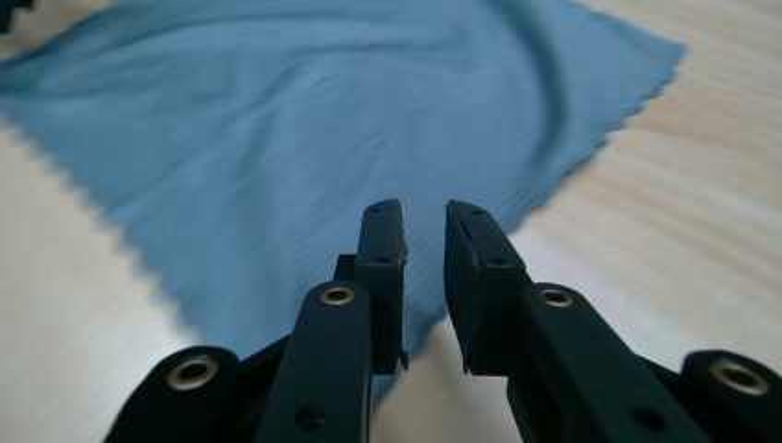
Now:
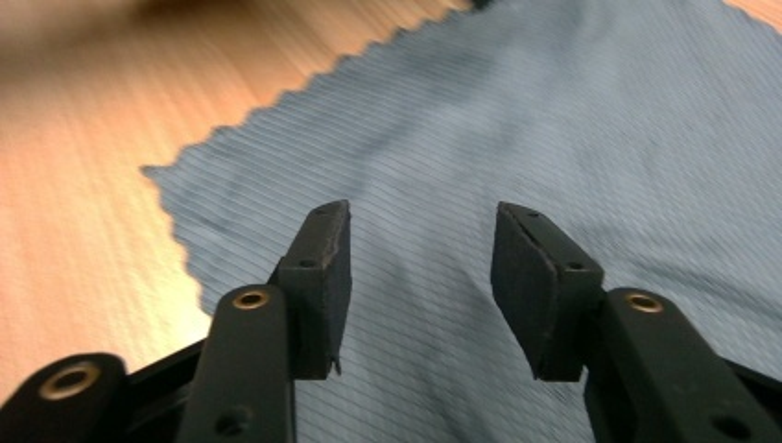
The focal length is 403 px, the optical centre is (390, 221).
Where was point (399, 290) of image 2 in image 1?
[175, 100]
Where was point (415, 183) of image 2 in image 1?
[192, 45]
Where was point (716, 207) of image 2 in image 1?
[389, 26]
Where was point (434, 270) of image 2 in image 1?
[200, 86]
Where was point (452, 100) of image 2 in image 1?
out of view
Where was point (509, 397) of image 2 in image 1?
[242, 138]
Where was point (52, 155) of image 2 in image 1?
out of view
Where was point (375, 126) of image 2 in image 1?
[165, 19]
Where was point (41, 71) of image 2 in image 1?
out of view
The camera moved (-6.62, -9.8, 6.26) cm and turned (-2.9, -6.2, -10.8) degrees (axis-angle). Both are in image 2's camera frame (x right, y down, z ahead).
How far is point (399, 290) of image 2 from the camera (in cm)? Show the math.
Same point in image 1: (175, 100)
Lens distortion: small
Corrected for the turn = (175, 100) rotated by (2.9, 6.2, 10.8) degrees = (252, 50)
Parallax in y = 50 − 290 = -240 px
Pixels from centre = 50 − 221 = -171 px
Depth = (focal length × move down − pixels from centre × move ahead) / parallax = (403 × (-9.8) − (-171) × 6.26) / (-240) = (-3949.4 − (-1070.46)) / (-240) = -2878.94 / (-240) = 12.0 cm
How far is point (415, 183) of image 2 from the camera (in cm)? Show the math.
Same point in image 1: (192, 45)
Lens distortion: small
Corrected for the turn = (192, 45) rotated by (2.9, 6.2, 10.8) degrees = (276, -2)
Parallax in y = -2 − 183 = -185 px
Pixels from centre = -2 − 221 = -223 px
Depth = (focal length × move down − pixels from centre × move ahead) / parallax = (403 × (-9.8) − (-223) × 6.26) / (-185) = (-3949.4 − (-1395.98)) / (-185) = -2553.42 / (-185) = 13.8 cm
